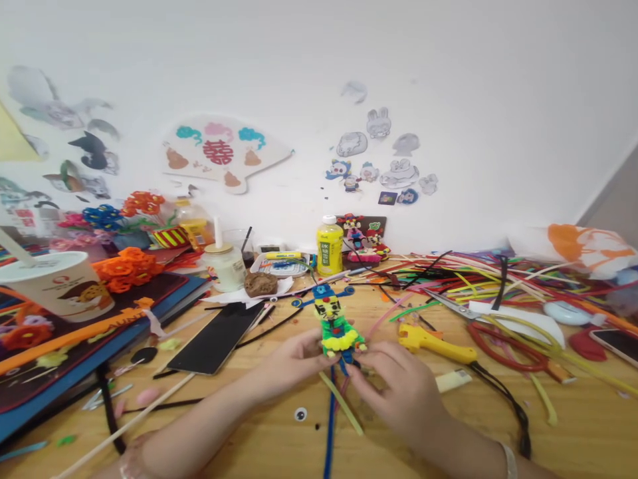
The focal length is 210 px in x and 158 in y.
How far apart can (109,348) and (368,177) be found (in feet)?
2.08

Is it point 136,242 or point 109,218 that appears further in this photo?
point 136,242

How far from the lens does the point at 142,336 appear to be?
1.249ft

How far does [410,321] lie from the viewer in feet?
1.19

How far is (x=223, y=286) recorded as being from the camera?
1.597ft

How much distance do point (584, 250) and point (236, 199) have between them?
2.726 feet

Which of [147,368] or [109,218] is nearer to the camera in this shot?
[147,368]

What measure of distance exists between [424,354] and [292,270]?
1.197ft

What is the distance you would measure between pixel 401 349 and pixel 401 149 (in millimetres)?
501

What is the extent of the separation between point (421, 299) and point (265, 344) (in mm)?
324

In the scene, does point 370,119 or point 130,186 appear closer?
point 370,119

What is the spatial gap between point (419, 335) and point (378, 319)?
0.08 metres

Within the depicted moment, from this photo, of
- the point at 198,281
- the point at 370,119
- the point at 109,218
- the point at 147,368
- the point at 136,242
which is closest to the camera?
the point at 147,368

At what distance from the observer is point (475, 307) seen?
39.6cm

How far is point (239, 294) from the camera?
0.47 m

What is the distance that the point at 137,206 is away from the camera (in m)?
0.56

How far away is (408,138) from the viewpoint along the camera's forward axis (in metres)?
0.45

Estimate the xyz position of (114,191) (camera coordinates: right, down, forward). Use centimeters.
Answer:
(-54.7, -17.2, 61.8)

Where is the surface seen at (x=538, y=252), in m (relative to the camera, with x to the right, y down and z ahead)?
(0.574, 0.046, 0.509)

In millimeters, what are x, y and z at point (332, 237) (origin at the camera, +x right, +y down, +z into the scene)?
(31, -6, 462)

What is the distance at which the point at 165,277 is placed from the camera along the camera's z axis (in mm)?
511

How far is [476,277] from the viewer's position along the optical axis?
1.517 feet

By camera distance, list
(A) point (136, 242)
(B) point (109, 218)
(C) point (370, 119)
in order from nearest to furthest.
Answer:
1. (C) point (370, 119)
2. (B) point (109, 218)
3. (A) point (136, 242)
